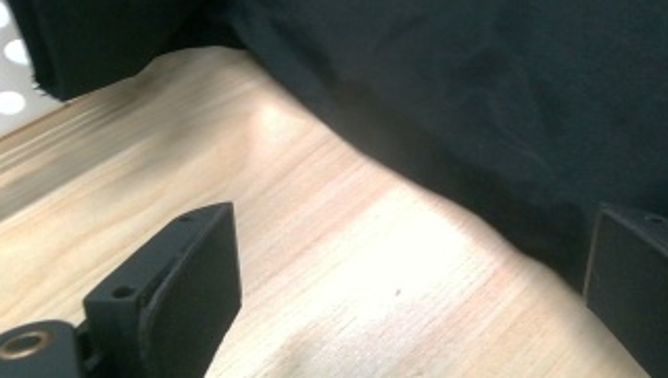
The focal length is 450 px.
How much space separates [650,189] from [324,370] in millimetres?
130

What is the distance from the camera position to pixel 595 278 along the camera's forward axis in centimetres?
8.8

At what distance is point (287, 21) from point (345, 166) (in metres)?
0.075

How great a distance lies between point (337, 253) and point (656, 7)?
200mm

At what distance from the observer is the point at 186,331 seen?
0.076m

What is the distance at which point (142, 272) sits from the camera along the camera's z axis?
71 mm

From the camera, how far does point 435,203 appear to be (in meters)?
0.159

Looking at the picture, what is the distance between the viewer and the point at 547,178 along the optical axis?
0.441 feet

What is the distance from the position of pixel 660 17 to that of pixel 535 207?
0.486ft

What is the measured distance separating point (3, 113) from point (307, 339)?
14.1 centimetres

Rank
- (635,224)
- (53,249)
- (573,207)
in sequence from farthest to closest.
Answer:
(53,249) > (573,207) > (635,224)

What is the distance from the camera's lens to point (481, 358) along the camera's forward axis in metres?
0.129

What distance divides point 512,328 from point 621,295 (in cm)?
5.6

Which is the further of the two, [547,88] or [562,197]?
[547,88]

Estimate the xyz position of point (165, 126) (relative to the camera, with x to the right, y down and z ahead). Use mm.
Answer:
(-67, -25, 187)

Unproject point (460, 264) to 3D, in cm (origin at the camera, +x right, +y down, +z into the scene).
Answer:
(4.2, 2.5, 14.5)

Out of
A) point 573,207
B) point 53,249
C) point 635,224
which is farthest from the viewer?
point 53,249

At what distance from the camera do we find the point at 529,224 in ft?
0.452

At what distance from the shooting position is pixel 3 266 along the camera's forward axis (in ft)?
0.517

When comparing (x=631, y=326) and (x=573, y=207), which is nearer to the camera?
(x=631, y=326)

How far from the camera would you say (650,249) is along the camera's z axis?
73 mm

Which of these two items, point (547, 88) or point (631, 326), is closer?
point (631, 326)

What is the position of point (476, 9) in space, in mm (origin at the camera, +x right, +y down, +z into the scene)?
(68, -85, 211)
